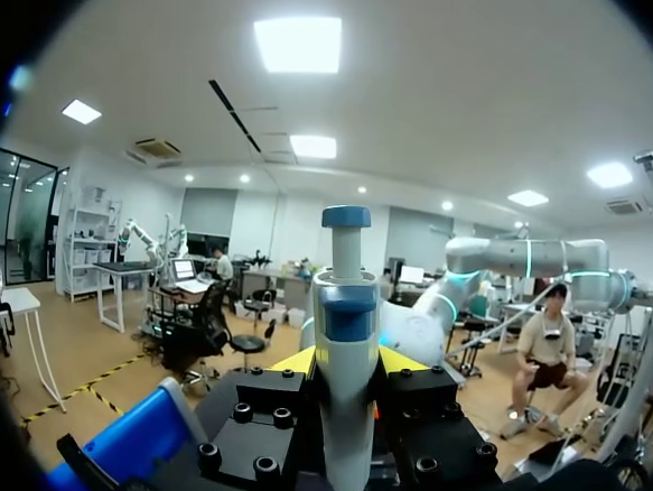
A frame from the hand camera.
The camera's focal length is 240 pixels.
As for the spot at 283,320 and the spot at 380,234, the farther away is the spot at 380,234.
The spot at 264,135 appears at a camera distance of 2.84 m.
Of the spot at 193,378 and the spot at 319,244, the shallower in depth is the spot at 193,378.
